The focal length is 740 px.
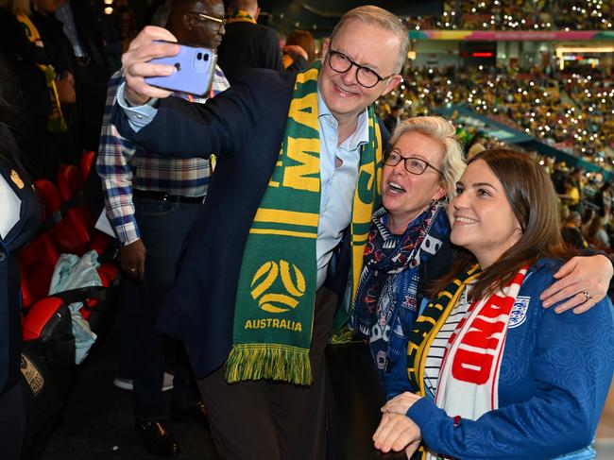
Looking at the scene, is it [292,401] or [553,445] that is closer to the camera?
[553,445]

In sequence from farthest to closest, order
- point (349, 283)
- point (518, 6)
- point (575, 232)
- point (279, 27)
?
point (518, 6)
point (279, 27)
point (575, 232)
point (349, 283)

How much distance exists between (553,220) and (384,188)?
622 mm

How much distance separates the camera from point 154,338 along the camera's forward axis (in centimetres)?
300

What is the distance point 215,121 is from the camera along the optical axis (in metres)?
1.64

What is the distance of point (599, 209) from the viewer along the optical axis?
14.9 metres

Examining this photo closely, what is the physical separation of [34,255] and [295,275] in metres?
2.16

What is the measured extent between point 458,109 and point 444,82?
1153 centimetres

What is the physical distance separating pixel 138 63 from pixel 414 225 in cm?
118

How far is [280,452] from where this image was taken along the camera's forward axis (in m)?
2.05

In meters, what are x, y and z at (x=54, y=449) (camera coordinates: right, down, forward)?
(-1.02, 0.88, 3.00)

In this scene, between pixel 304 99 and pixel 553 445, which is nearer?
pixel 553 445

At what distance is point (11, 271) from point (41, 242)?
6.96 feet

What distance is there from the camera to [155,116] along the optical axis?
4.74 ft

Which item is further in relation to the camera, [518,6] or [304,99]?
[518,6]

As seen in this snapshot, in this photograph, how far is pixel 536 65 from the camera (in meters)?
34.8

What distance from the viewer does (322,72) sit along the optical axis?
6.15 feet

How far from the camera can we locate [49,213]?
3701mm

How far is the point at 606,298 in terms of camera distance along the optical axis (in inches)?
65.3

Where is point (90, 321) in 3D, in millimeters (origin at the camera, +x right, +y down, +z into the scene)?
(-990, 418, 3400)

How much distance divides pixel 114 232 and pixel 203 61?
1648mm

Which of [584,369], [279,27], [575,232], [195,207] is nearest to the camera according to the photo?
[584,369]

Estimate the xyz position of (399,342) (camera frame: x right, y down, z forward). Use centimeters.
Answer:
(27, 33, 218)
